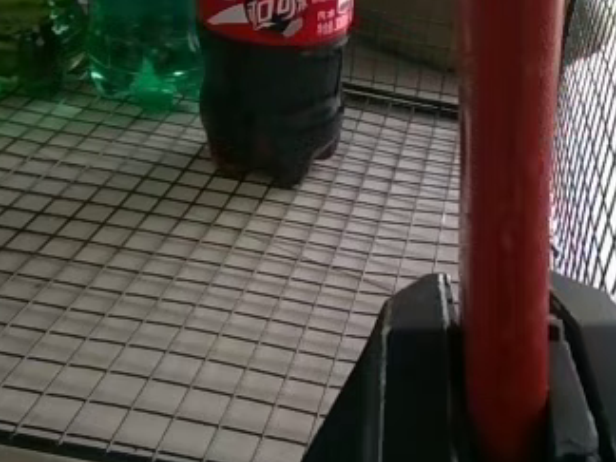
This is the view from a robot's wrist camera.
Q: what depth is the spot at pixel 307,211 at
Answer in a sentence.
A: Looking through the camera, the spot at pixel 307,211 is about 30.6 centimeters away.
Q: What's the range from the camera to the spot at pixel 550,115? Answer in a sentence.
A: Seen from the camera, the spot at pixel 550,115 lies at a depth of 5.9 centimeters.
Q: I'd like the distance from the camera to the spot at pixel 478,242. Answer in a sentence.
A: The z-distance from the camera to the spot at pixel 478,242 is 6.1 centimeters.
Q: how far the spot at pixel 497,310 from the spot at pixel 99,453
Answer in a sentence.
A: Between the spot at pixel 497,310 and the spot at pixel 99,453, the distance is 16.5 centimeters.
Q: What distance separates the spot at pixel 497,310 from the camera? Answer in a sentence.
A: The camera depth at the spot at pixel 497,310 is 6.1 centimeters.
Q: What depth does the camera see the spot at pixel 419,21 at? Answer in a sentence.
A: The spot at pixel 419,21 is at a depth of 41.7 centimeters.
Q: I want to know how far the spot at pixel 310,78 is from the camera. Answer in a sentence.
A: Relative to the camera, the spot at pixel 310,78 sits at a depth of 28.4 centimeters.
